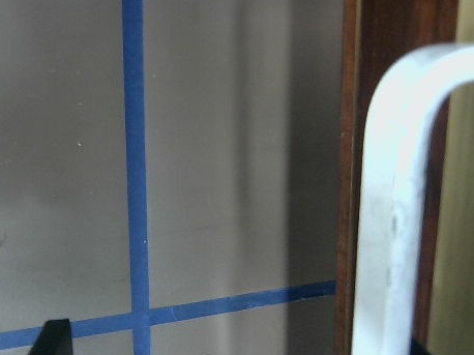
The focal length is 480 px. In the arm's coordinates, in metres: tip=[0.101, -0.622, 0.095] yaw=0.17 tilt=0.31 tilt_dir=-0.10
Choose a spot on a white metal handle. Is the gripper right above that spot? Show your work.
White metal handle: pixel (387, 215)
Going straight down, the gripper lands at: (144, 227)
Gap right in the picture ≈ 0.035 m
Gap up in the picture ≈ 0.047 m
Picture right, in the arm's axes = (cos(yaw), sin(yaw)) = (cos(0.17), sin(0.17)) = (0.986, 0.169)
Picture up, in the arm's axes = (-sin(yaw), cos(yaw)) = (-0.169, 0.986)
Move = gap right × picture right + gap up × picture up = 0.035 × (0.986, 0.169) + 0.047 × (-0.169, 0.986) = (0.027, 0.052) m
Target = tip + move = (0.101, -0.622) + (0.027, 0.052) = (0.128, -0.570) m
Distance to move = √(0.027² + 0.052²) = 0.059 m
Lined up (within 0.02 m)? 0.059 ≥ 0.02, so no
